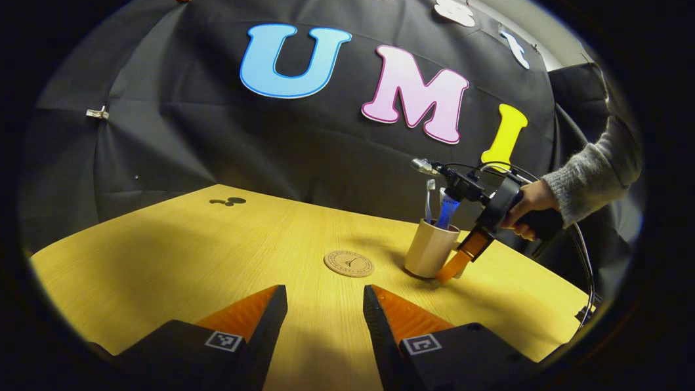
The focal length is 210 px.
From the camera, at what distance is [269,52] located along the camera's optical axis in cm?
46.1

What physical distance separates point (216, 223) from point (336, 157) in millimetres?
409

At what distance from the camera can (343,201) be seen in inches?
28.00

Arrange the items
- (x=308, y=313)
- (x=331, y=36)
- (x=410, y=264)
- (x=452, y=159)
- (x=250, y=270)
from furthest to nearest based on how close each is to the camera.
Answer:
1. (x=452, y=159)
2. (x=331, y=36)
3. (x=410, y=264)
4. (x=250, y=270)
5. (x=308, y=313)

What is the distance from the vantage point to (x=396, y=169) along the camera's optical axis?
664 mm

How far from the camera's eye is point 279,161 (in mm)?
631

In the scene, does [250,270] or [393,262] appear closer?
[250,270]

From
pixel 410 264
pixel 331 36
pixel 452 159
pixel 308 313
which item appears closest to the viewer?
pixel 308 313

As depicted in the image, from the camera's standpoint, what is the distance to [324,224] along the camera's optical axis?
0.555 m

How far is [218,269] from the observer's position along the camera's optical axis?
236 millimetres

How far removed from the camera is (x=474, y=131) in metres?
0.628

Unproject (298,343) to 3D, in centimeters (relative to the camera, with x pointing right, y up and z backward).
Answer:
(-4.4, -17.0, -15.8)

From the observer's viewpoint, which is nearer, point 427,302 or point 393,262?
point 427,302

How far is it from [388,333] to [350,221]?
54.4 cm

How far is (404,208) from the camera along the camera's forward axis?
2.368 ft

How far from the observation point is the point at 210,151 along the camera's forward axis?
0.564 meters

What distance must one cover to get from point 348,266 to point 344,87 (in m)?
0.540

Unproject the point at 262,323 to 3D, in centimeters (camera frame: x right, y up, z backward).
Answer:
(-4.4, -8.0, -8.7)

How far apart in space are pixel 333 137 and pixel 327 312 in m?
0.530

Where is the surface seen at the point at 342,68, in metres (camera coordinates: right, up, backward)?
(-0.006, 0.430, -0.522)

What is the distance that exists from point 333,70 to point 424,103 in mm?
308

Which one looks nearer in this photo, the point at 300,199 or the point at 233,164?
the point at 233,164

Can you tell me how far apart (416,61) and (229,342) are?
793 mm
